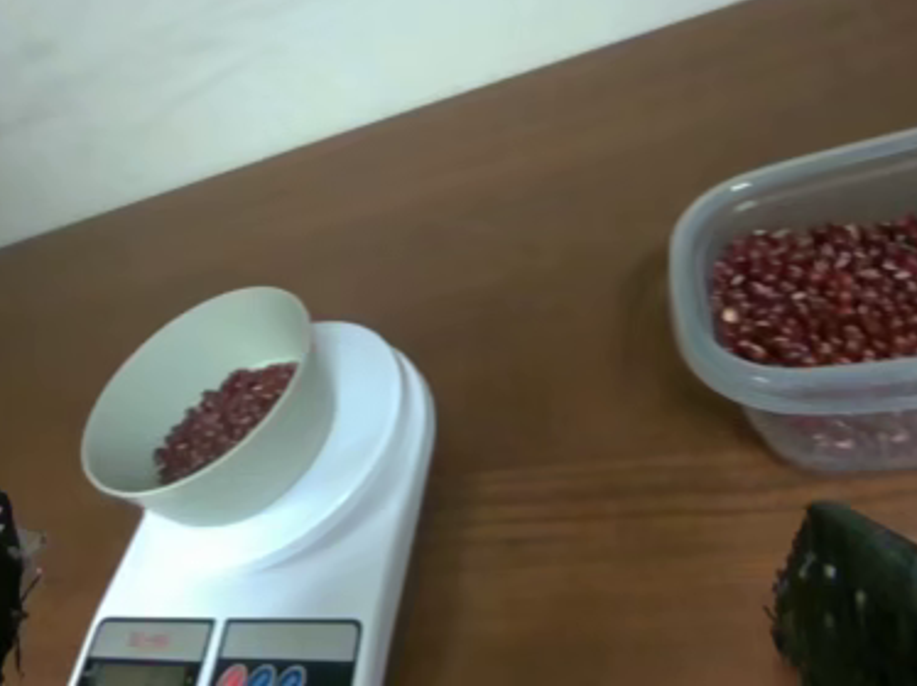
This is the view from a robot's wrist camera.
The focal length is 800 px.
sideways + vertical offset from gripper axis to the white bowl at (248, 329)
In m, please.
You'd move 0.088 metres left and 0.142 metres down.
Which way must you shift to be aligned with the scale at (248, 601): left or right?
I'm going with left.
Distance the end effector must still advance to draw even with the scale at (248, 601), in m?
About 0.172 metres along the axis.
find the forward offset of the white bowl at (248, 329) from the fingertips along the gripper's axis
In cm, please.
That'd be 28.8 centimetres.
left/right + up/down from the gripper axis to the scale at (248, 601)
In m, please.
Move 0.071 metres left and 0.208 metres down.
